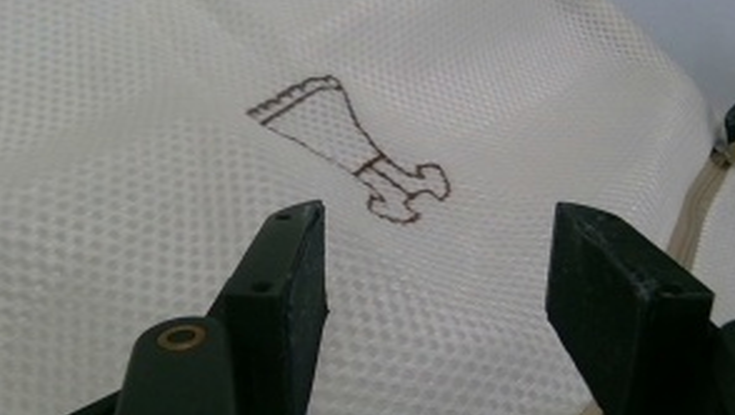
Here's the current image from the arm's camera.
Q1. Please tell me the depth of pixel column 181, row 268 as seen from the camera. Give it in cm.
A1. about 16.0 centimeters

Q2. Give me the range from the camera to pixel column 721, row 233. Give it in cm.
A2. about 25.5 centimeters

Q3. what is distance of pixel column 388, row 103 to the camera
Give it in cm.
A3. about 23.1 centimeters

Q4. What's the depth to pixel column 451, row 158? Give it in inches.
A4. about 8.9 inches

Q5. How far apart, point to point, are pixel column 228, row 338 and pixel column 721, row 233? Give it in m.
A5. about 0.262 meters

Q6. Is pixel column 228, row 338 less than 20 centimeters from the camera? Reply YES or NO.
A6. YES

